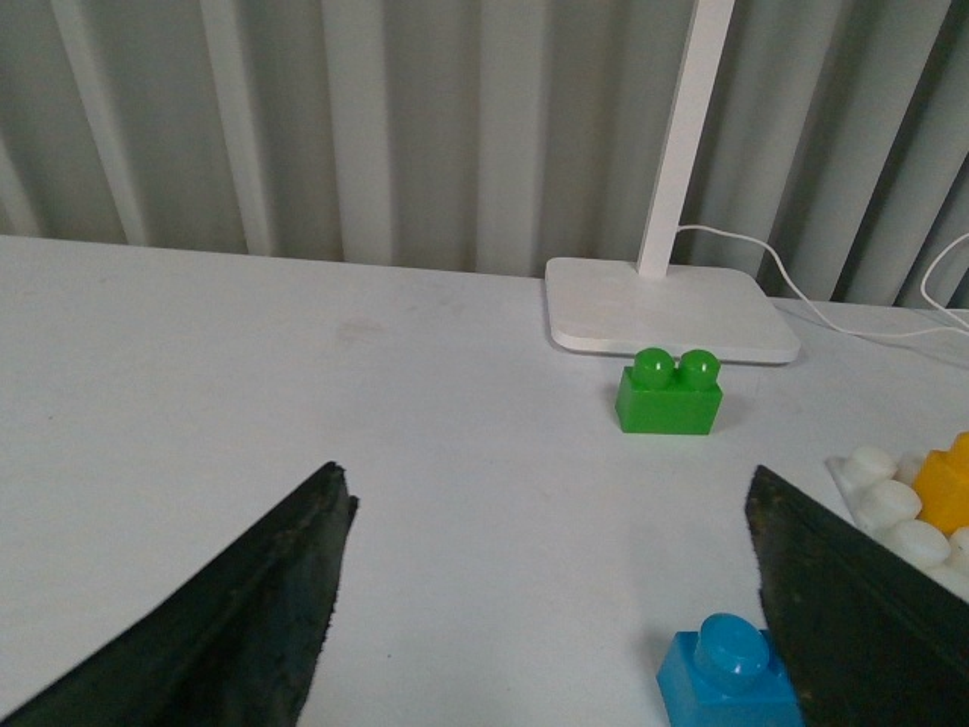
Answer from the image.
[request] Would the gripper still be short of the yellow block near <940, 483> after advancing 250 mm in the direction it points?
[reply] no
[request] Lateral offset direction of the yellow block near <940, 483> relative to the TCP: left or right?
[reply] right
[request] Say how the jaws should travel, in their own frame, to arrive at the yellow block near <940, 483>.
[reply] right: 256 mm, down: 163 mm, forward: 190 mm
